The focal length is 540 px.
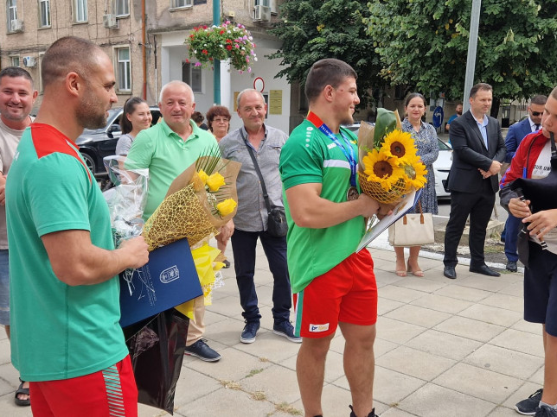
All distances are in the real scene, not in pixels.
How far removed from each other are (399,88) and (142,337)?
27.7 metres

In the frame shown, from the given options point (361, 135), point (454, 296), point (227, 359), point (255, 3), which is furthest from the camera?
point (255, 3)

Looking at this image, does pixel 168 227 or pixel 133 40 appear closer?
pixel 168 227

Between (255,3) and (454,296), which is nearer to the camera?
(454,296)

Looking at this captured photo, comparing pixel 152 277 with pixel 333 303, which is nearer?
pixel 152 277

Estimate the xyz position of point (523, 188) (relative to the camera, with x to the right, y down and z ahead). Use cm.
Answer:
(144, -12, 315)

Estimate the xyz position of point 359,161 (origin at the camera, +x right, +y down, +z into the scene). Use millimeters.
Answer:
(411, -242, 2733)

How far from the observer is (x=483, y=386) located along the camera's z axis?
12.1 ft

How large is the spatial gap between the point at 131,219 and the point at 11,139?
183 centimetres

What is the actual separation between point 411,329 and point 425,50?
1197 centimetres

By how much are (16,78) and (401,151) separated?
8.23ft

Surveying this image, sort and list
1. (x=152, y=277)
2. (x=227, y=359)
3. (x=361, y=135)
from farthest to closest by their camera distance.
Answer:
(x=227, y=359) → (x=361, y=135) → (x=152, y=277)

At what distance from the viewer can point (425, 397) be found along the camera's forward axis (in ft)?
11.6

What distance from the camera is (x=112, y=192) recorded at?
223 cm

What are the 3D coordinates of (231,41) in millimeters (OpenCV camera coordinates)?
(-1104, -3927, 12568)

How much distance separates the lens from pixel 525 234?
321cm

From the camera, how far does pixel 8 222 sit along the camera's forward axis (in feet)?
6.01

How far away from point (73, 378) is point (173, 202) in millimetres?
736

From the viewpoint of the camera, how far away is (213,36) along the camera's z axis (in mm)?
12356

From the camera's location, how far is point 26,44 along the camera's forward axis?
2766cm

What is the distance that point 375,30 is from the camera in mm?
16054

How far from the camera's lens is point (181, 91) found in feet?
12.8

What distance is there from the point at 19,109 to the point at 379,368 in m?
3.07
